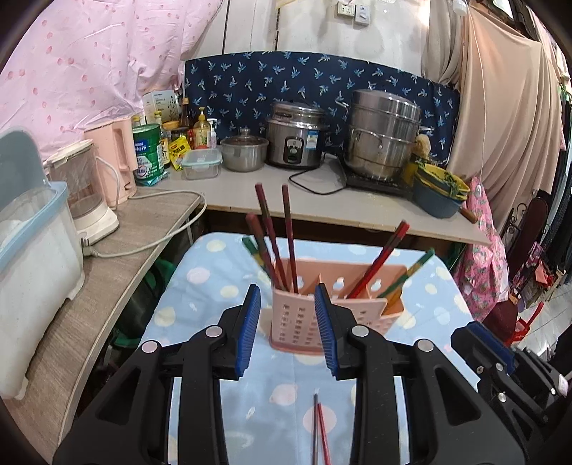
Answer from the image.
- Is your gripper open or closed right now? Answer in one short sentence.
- My gripper is open.
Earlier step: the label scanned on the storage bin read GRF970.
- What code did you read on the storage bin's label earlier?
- GRF970
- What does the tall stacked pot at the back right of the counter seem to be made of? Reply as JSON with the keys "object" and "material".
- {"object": "tall stacked pot", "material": "metal"}
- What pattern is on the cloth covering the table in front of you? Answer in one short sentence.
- It has pale dots scattered over a light blue background.
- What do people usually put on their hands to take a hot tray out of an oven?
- Oven gloves
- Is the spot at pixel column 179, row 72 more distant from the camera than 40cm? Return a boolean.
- true
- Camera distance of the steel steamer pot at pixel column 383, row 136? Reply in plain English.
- The steel steamer pot at pixel column 383, row 136 has a depth from the camera of 63.4cm.
